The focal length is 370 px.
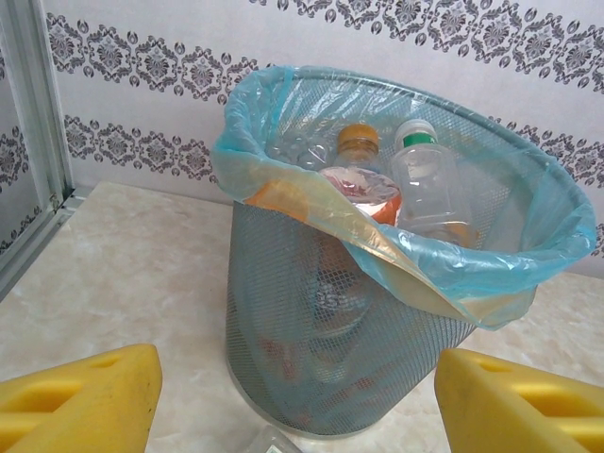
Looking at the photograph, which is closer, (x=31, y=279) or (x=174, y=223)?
(x=31, y=279)

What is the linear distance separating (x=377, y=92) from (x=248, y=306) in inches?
9.66

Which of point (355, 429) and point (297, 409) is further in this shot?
point (355, 429)

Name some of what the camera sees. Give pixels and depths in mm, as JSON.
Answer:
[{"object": "orange-capped bottle", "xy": [358, 140], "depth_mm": 349}, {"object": "bin", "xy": [283, 330], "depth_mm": 267}, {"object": "green-capped bottle", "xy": [414, 132], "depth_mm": 355}]

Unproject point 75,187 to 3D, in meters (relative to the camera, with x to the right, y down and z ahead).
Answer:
(-0.361, -0.069, 0.605)

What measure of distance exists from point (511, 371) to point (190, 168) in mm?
567

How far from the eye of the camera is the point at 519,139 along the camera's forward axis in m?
0.325

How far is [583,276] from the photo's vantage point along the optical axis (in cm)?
70.0

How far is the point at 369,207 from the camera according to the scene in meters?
0.209

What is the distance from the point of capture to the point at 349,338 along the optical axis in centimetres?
24.0

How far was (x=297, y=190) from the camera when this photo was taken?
0.171m

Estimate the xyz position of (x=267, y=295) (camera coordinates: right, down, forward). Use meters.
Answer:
(-0.020, 0.046, 0.260)

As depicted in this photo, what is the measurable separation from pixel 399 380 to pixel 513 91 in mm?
443

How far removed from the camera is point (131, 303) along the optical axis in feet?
1.450

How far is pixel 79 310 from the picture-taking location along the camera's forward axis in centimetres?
42.1

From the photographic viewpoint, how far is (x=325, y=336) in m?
0.248

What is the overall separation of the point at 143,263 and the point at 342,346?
13.33 inches

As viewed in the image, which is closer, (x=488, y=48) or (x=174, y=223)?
(x=488, y=48)
